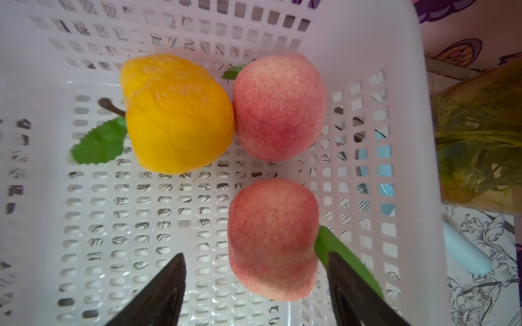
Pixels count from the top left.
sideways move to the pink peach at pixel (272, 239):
8 mm to the right.
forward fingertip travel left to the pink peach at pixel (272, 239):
12 mm.
